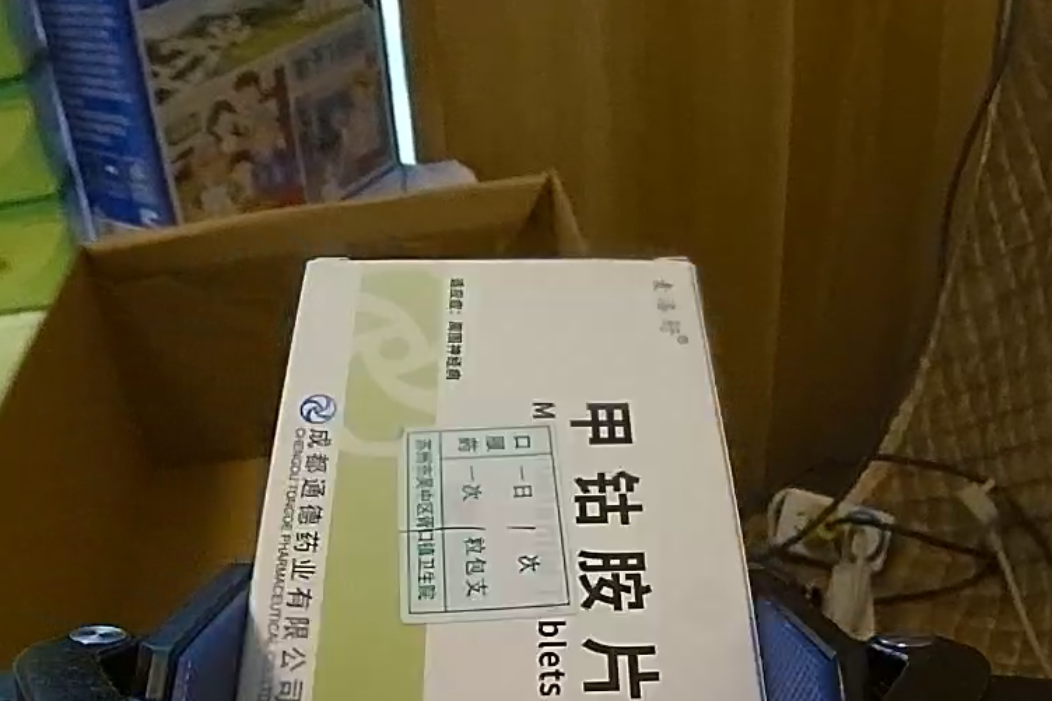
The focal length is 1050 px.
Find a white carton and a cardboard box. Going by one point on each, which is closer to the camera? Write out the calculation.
White carton: pixel (498, 641), depth ≈ 12.4 cm
Cardboard box: pixel (125, 458), depth ≈ 45.6 cm
Compare the depths: 12.4 < 45.6
Closer: white carton
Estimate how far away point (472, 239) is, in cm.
45.1
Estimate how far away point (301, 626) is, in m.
0.12
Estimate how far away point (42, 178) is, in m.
0.60
